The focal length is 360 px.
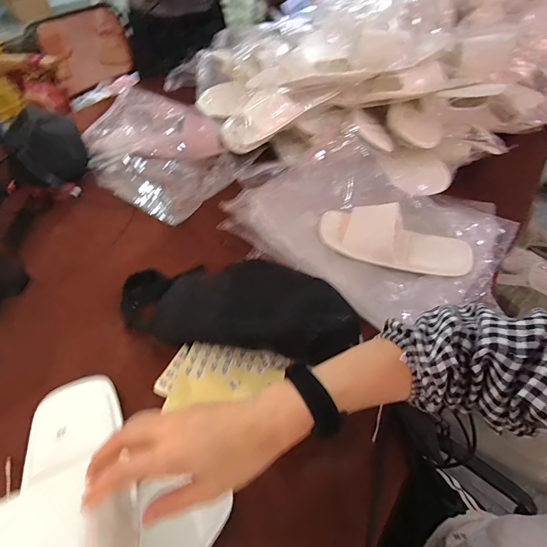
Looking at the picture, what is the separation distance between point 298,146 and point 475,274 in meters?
0.386

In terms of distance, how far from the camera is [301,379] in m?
0.311

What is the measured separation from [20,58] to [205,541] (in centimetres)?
145.5

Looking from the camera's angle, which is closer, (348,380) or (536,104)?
(348,380)

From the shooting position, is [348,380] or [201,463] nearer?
[201,463]

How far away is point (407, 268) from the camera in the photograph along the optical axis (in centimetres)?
55.0

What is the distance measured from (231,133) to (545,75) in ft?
2.114

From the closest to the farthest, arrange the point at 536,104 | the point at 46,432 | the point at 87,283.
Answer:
the point at 46,432 → the point at 87,283 → the point at 536,104

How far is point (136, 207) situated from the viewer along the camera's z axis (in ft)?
2.101

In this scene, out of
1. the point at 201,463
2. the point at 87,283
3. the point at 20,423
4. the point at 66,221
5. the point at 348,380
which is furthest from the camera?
the point at 66,221

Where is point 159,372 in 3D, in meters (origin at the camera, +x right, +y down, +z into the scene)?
(-0.144, 0.126, 0.451)

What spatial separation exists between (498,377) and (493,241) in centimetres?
33.7

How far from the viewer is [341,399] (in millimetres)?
328

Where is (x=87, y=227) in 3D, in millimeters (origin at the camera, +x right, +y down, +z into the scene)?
(-322, -80, 616)

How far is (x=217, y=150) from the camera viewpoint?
29.19 inches

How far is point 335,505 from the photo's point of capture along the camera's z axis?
36.7 cm

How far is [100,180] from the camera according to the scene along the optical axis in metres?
0.690

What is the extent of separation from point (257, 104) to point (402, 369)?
529 mm

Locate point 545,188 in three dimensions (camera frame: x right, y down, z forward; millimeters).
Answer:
(1547, -484, 2023)

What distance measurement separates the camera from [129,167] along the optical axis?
27.39 inches

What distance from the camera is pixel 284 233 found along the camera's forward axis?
1.822ft

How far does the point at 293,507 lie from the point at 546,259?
1.072 meters

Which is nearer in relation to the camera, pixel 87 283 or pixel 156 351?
pixel 156 351
